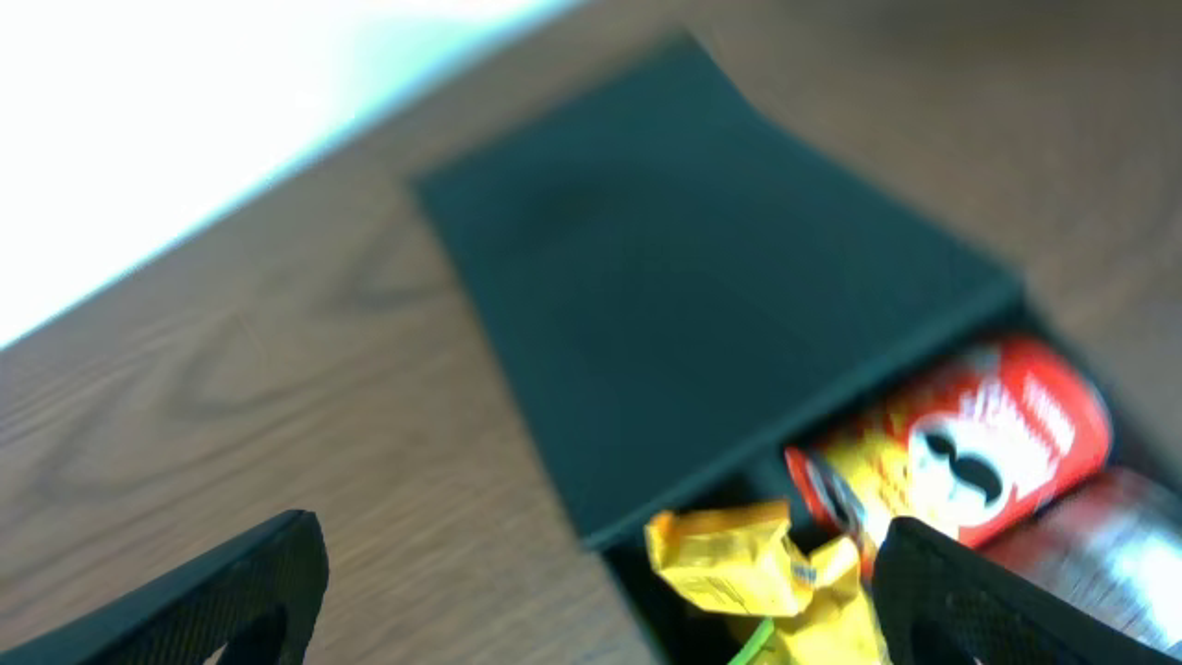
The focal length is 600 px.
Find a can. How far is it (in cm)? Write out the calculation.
Location: (987, 436)
Opposite edges: (824, 529), (1090, 384)
Size in pixels = sqrt((1090 - 824)**2 + (529 - 384)**2) = 303 px
Physical size ~ 12.3 cm
Depth = focal length * physical size / size in pixels = 600 * 12.3 / 303 = 24.4 cm
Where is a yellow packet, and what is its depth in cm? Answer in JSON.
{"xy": [724, 556], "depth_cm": 22.5}
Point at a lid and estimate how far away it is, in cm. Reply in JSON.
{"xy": [708, 287], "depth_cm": 27.9}
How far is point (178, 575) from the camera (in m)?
0.070
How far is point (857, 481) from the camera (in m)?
0.228
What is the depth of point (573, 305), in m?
0.300
